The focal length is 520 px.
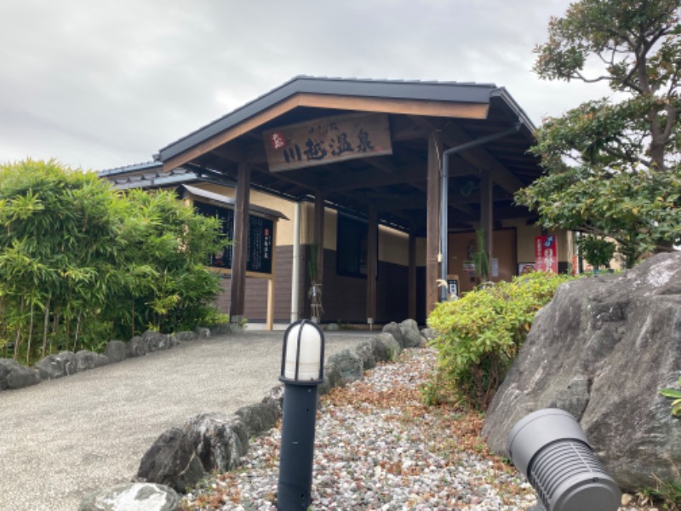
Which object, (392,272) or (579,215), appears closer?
(579,215)

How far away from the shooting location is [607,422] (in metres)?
2.72

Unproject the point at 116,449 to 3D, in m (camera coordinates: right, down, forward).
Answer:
(-1.43, 1.24, 3.35)

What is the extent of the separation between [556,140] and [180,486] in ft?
18.7

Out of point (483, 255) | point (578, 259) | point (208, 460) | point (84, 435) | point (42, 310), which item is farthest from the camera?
point (578, 259)

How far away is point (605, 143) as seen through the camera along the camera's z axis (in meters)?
6.52

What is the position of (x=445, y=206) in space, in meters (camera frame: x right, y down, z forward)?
(1.61, -0.75, 8.05)

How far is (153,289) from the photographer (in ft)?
24.6

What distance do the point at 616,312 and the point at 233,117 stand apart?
23.1ft

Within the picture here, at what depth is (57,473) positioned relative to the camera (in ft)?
9.75

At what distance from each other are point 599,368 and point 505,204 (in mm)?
11120

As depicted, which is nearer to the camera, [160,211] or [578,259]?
[160,211]

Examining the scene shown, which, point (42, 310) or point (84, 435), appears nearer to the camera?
point (84, 435)

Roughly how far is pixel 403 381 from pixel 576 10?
16.1ft

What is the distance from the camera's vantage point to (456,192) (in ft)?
39.9

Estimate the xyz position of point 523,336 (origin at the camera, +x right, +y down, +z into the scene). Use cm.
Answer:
(143, 64, 410)

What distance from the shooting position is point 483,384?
13.6 feet

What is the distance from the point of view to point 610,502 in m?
1.83

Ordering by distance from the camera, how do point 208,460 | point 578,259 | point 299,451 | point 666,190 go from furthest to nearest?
point 578,259 → point 666,190 → point 208,460 → point 299,451

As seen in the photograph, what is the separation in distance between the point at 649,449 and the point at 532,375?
1.02 meters

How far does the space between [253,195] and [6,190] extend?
7589 millimetres

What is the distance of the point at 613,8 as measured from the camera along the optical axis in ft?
20.0

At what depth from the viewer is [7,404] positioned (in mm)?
4762
